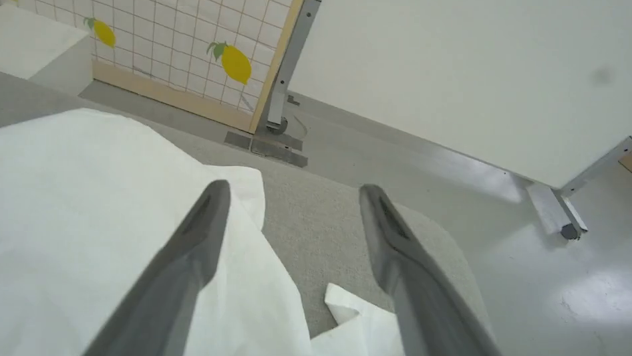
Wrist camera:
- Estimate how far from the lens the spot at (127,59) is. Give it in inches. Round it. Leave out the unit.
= 31
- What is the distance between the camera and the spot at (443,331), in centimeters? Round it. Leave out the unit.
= 7
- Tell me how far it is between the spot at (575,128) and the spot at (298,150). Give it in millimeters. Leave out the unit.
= 881
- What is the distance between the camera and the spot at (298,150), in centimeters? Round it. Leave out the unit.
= 100
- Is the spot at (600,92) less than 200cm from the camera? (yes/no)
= Yes.
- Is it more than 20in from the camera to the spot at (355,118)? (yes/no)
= Yes.
